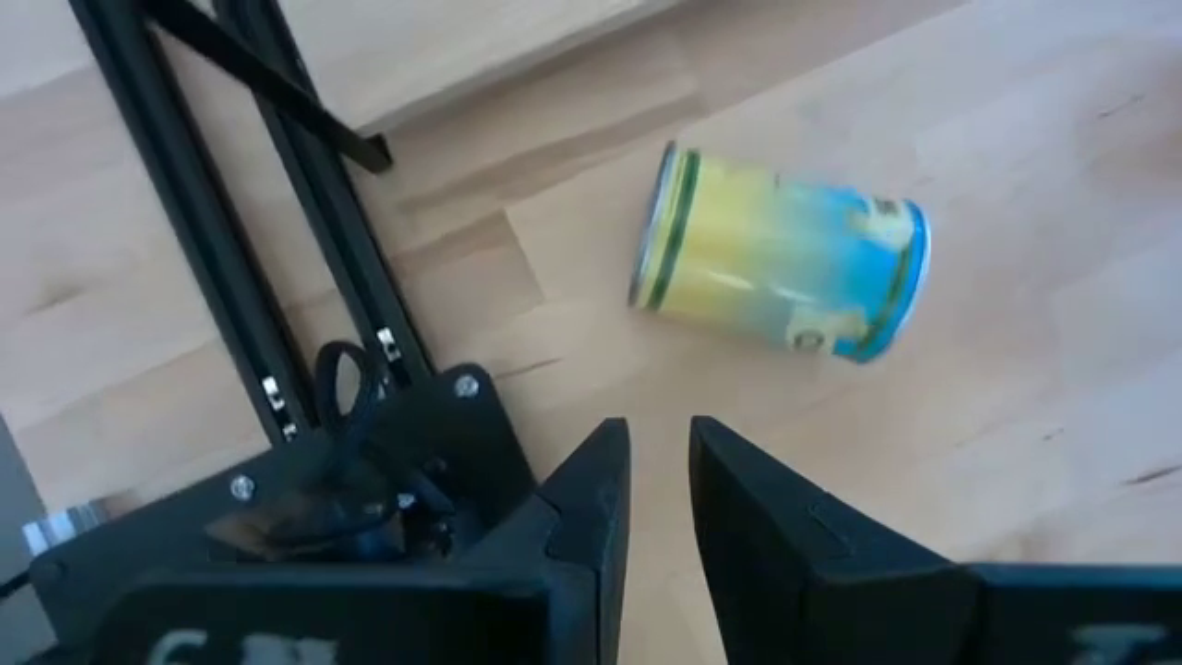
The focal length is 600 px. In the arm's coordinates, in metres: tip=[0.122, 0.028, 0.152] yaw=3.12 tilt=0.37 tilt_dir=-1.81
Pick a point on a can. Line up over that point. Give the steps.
Can: pixel (782, 259)
Spot straight below the gripper: (589, 384)
Gap right in the image: about 0.064 m
Gap up in the image: about 0.048 m
Image right, in the arm's axes = (cos(yaw), sin(yaw)) = (cos(3.12), sin(3.12)) = (-1.000, 0.022)
Image up, in the arm's axes = (-sin(yaw), cos(yaw)) = (-0.022, -1.000)
Move = gap right * image right + gap up * image up = 0.064 * (-1.000, 0.022) + 0.048 * (-0.022, -1.000) = (-0.065, -0.047) m
Goal = tip + move = (0.122, 0.028) + (-0.065, -0.047) = (0.057, -0.019) m
Distance to move = sqrt((-0.065)^2 + (-0.047)^2) = 0.080 m
Already lined up (within 0.02 m)? 0.080 >= 0.02, so no
